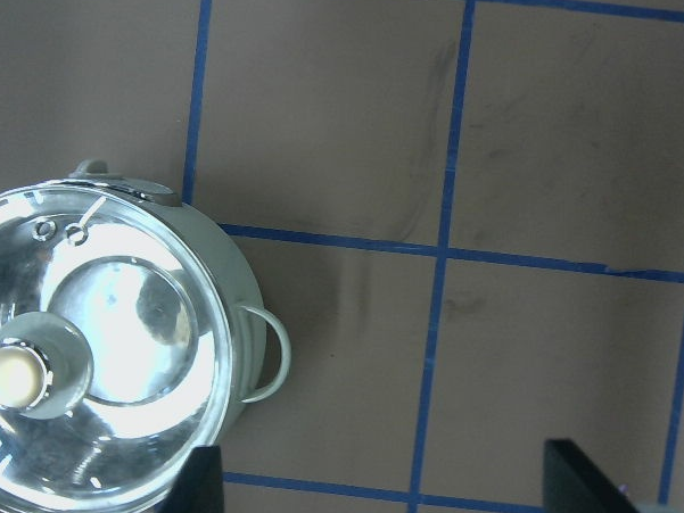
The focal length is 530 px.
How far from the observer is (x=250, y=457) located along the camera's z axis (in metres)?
0.508

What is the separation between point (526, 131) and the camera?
1.593 feet

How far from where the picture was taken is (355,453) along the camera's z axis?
0.506 meters

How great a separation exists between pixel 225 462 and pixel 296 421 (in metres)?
0.080

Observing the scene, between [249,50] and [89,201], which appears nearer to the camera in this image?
[89,201]

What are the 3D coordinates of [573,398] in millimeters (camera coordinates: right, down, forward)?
(219, 135, 498)

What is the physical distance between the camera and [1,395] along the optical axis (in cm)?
31.2

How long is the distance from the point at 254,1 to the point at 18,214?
0.907ft

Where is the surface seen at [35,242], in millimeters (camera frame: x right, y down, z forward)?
(-235, -10, 403)

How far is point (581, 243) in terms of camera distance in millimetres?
490

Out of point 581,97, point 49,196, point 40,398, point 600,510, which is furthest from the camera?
point 581,97

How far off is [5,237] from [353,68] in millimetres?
319

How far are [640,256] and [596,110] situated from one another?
0.464 ft

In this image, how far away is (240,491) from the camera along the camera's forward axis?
51.0 cm

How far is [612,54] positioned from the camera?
480mm

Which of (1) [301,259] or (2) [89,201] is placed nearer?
(2) [89,201]

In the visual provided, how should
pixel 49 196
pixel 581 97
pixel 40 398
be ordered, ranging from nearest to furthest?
pixel 40 398
pixel 49 196
pixel 581 97

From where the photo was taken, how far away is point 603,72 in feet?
1.579

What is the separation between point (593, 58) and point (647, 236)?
0.563ft

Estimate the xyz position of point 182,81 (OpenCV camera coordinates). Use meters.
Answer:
(-0.148, -0.163, 0.489)

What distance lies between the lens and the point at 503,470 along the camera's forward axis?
503 millimetres

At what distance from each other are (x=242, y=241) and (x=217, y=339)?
14.4 centimetres

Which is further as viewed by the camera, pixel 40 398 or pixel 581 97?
pixel 581 97
